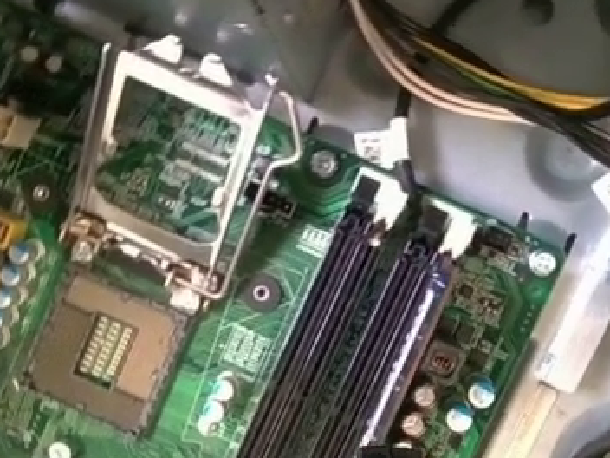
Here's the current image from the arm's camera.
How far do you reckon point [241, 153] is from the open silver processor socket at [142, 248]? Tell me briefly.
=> Just about 44 mm.
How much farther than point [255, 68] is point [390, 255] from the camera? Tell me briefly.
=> Something like 27 mm.
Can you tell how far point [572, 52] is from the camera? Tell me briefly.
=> Estimated at 211 mm.
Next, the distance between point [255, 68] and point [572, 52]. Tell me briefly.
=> roughly 101 mm
